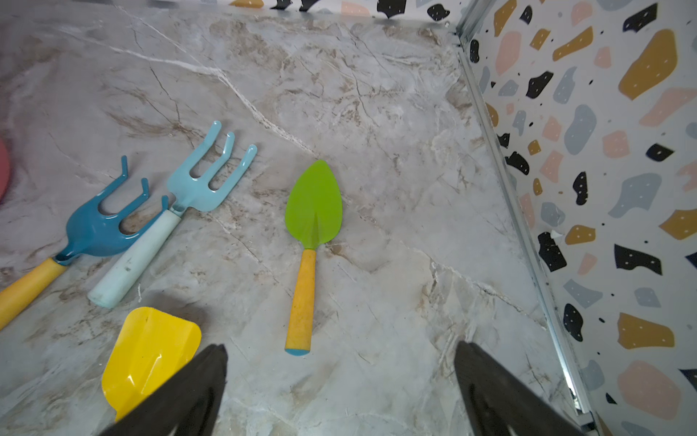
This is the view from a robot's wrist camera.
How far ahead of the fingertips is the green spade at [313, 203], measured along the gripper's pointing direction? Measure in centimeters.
roughly 22.3 cm
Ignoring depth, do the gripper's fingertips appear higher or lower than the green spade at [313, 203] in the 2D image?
lower
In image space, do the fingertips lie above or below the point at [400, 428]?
above
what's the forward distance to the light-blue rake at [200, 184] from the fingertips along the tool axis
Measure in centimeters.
roughly 21.7 cm
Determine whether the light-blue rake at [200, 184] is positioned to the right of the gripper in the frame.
no
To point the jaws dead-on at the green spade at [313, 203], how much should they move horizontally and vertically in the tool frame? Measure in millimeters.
41 mm left / 38 mm down
